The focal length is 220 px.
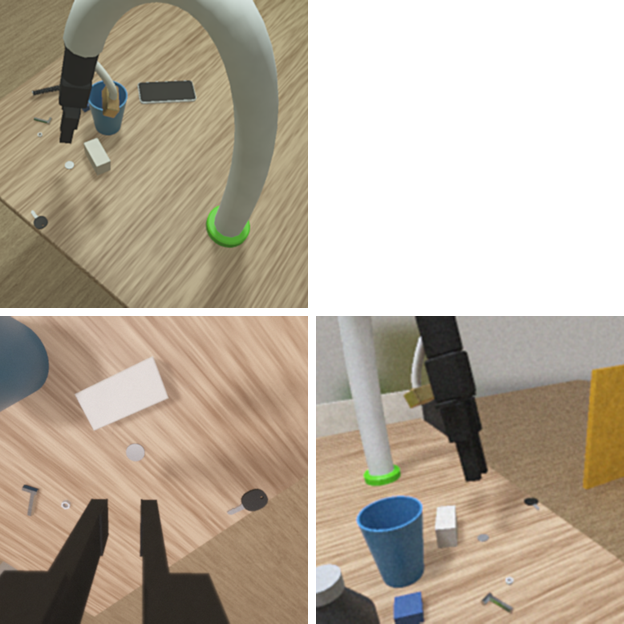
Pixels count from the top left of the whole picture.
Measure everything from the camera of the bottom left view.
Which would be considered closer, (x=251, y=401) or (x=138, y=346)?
(x=138, y=346)

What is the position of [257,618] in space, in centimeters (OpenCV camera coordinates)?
(71.3, 102.2, 159.5)

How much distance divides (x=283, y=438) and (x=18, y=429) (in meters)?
0.274

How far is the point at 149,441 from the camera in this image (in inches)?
9.24

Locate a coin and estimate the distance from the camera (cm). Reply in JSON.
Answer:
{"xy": [134, 452], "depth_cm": 23.7}

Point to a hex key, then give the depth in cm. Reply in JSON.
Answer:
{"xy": [32, 498], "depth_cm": 25.6}

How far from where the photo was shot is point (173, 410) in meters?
0.221

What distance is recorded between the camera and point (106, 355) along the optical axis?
20.0 cm

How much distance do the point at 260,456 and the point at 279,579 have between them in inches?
59.87

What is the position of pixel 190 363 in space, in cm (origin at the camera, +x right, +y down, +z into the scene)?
(3.3, -9.6, 20.3)

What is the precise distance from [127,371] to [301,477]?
0.213m

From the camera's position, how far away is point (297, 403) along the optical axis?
0.219 metres

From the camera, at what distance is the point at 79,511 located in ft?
0.896

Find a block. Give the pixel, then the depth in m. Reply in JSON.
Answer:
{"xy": [122, 394], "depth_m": 0.177}

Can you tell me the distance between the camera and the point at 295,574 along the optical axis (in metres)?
1.409

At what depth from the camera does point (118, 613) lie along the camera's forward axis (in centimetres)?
160.1

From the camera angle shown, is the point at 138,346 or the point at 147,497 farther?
the point at 147,497

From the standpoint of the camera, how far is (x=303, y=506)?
1.198m

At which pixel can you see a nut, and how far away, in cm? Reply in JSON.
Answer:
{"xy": [64, 505], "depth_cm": 26.7}

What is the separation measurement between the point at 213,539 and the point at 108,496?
116.5 cm
